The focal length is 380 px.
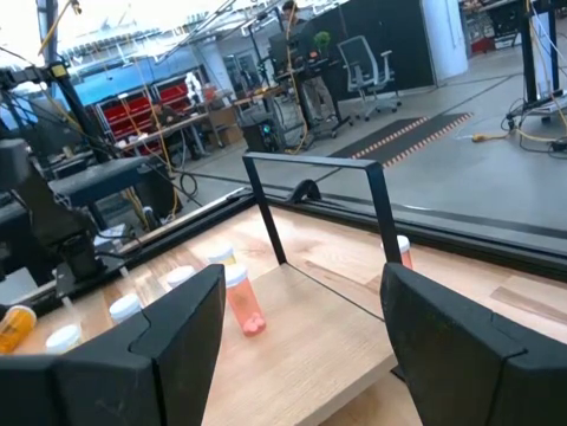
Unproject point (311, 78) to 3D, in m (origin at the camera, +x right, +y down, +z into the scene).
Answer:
(0.314, -1.542, 4.405)

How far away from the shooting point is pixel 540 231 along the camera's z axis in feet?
5.786

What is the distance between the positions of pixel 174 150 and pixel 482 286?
4862 mm

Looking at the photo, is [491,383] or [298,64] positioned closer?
[491,383]

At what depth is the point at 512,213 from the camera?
195.9cm

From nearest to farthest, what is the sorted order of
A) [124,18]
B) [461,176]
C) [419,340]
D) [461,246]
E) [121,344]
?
[121,344], [419,340], [461,246], [461,176], [124,18]

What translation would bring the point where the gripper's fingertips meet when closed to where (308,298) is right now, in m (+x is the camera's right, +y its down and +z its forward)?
(0.020, 0.069, 0.284)

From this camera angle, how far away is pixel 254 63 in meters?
4.777

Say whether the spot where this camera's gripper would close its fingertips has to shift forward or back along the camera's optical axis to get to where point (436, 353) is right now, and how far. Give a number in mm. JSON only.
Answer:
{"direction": "back", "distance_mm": 31}

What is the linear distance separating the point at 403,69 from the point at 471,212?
120.62 inches

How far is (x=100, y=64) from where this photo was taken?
4.176 m

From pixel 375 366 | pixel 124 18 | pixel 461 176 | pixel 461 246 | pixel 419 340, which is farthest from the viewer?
pixel 124 18

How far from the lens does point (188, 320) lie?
0.072 m

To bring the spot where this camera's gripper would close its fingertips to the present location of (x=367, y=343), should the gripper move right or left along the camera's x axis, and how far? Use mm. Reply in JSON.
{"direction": "right", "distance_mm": 61}

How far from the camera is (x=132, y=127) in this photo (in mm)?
4377

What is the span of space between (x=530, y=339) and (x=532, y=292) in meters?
0.364

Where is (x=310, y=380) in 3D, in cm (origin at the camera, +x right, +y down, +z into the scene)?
(2.0, 12.7, 28.8)

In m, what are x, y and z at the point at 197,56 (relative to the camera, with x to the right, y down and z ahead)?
(-1.078, -1.962, 4.732)

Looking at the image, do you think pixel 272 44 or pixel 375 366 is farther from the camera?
pixel 272 44

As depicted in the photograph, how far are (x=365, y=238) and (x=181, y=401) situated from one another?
515mm

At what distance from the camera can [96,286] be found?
703 millimetres

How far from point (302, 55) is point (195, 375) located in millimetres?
4698

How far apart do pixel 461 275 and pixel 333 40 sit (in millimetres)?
4741

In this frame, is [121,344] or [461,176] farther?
[461,176]

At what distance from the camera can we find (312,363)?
30.5 centimetres

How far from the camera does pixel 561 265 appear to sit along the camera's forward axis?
36.5 cm

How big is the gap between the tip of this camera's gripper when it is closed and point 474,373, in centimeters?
5.2
